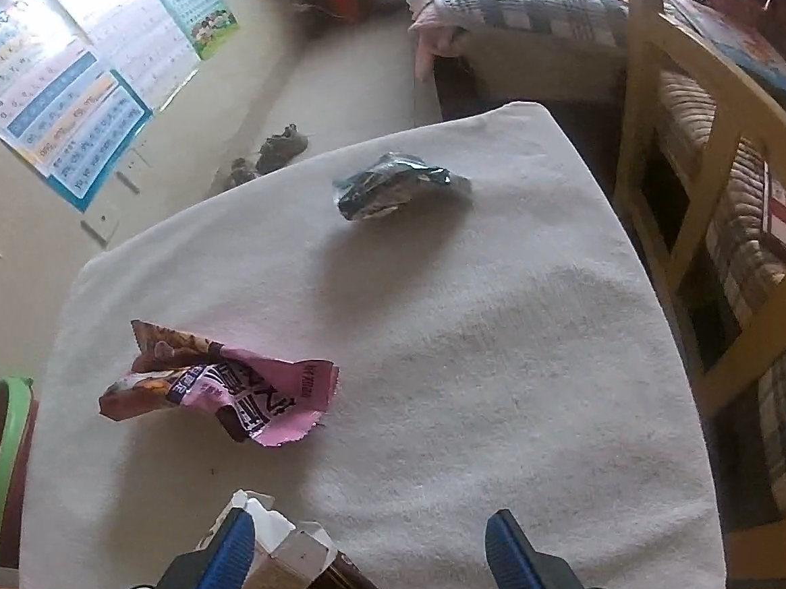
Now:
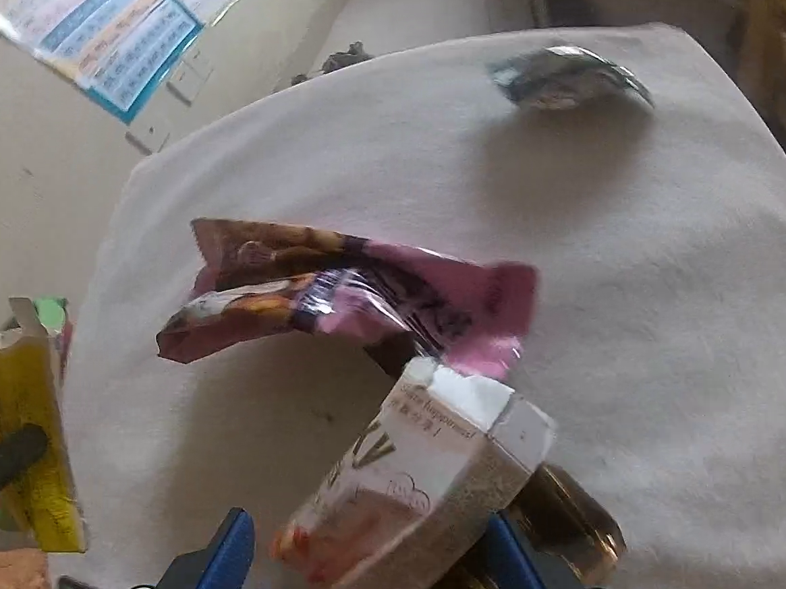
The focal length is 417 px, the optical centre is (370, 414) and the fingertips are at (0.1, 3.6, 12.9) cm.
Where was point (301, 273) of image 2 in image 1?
[184, 366]
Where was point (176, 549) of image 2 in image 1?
[123, 578]
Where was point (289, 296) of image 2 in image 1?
[170, 380]
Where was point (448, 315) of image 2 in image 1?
[278, 398]
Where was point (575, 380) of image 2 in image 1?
[372, 435]
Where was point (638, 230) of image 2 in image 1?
[438, 310]
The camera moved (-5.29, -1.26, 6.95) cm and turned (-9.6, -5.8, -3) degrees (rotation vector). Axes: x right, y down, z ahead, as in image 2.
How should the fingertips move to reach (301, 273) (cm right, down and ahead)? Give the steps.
Same point in image 1: (184, 366)
Lens distortion: too large to triangulate
Depth ≈ 14.6 cm
Right of the camera ≈ -2.5 cm
Down from the camera ≈ -5.2 cm
From the fingertips = (right, down, depth) - fingertips = (-2.5, -5.2, 14.6) - (0.1, 3.6, 12.9) = (-2.6, -8.8, 1.7) cm
Is that point where the fingertips would close? no
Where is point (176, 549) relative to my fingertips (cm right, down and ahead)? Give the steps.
Same point in image 1: (123, 578)
Lens distortion: too large to triangulate
Depth ≈ 19.8 cm
Right of the camera ≈ -10.4 cm
Down from the camera ≈ 7.2 cm
From the fingertips = (right, down, depth) - fingertips = (-10.4, 7.2, 19.8) - (0.1, 3.6, 12.9) = (-10.5, 3.6, 6.9) cm
Is that point where the fingertips would close? no
